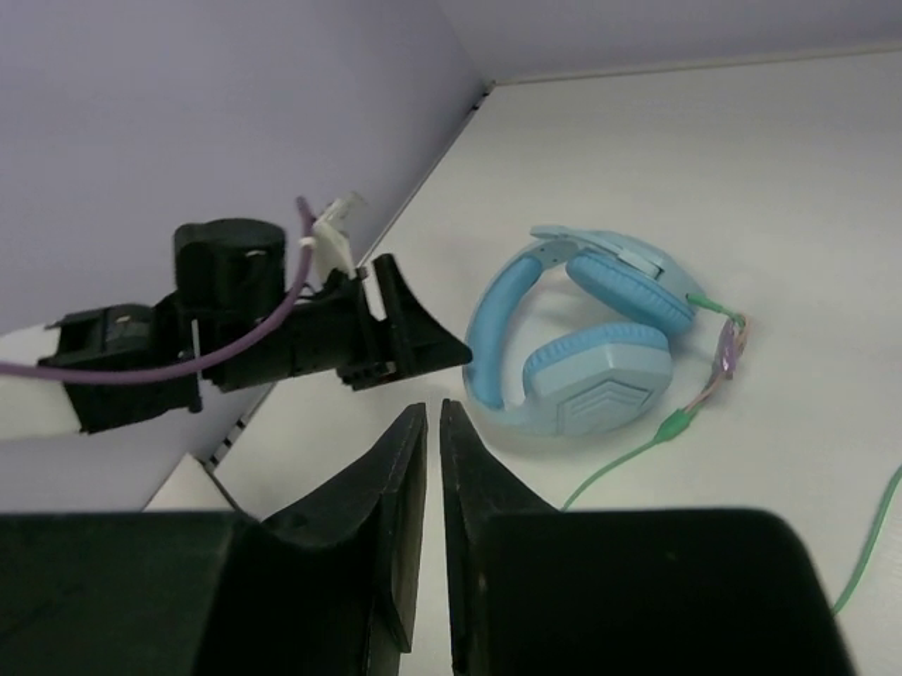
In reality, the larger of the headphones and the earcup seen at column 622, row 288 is the headphones.
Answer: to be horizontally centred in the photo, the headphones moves left.
